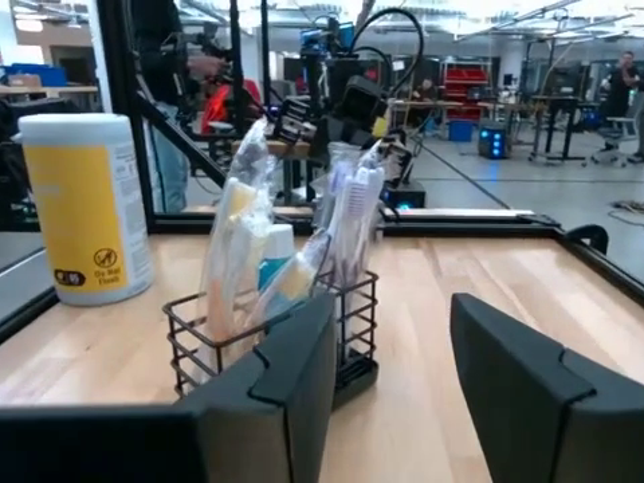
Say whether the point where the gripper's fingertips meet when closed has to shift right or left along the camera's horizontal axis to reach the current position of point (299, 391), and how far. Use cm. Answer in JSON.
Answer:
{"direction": "left", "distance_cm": 2.3}

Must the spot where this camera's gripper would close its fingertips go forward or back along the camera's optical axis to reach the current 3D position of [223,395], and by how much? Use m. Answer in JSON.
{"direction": "back", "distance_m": 0.048}

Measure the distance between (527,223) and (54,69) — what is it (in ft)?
18.889

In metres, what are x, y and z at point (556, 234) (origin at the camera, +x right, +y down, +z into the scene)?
(0.406, -0.013, 0.722)

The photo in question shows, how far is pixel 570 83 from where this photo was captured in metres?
5.288

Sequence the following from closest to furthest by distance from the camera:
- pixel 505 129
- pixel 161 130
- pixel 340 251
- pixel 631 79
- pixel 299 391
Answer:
1. pixel 299 391
2. pixel 340 251
3. pixel 161 130
4. pixel 631 79
5. pixel 505 129

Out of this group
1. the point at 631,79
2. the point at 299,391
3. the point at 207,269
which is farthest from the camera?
the point at 631,79

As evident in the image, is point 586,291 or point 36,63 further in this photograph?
point 36,63

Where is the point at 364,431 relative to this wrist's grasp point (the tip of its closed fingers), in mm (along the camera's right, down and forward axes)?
(13, 127, 222)

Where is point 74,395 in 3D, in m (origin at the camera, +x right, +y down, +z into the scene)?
(-0.206, 0.129, 0.381)

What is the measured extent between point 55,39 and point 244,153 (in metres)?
6.136

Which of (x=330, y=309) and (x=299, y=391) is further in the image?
(x=330, y=309)

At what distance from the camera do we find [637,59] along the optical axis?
189.16 inches

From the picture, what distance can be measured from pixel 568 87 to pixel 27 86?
6.193 m

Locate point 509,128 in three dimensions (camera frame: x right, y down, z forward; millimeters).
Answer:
(2527, -1529, 5658)

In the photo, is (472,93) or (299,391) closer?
(299,391)

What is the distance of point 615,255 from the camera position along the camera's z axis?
2.894 metres

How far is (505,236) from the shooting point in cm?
74.5

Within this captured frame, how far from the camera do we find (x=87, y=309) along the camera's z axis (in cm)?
52.5

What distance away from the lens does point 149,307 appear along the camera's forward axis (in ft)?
1.723

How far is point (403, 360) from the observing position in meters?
0.414

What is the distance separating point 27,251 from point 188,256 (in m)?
2.953

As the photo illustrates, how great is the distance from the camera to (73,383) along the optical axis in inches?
15.63

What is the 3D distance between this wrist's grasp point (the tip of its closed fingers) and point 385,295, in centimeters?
44.4

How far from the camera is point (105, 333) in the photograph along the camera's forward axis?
476 mm

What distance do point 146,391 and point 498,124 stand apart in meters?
6.172

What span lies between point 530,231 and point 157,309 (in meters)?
0.607
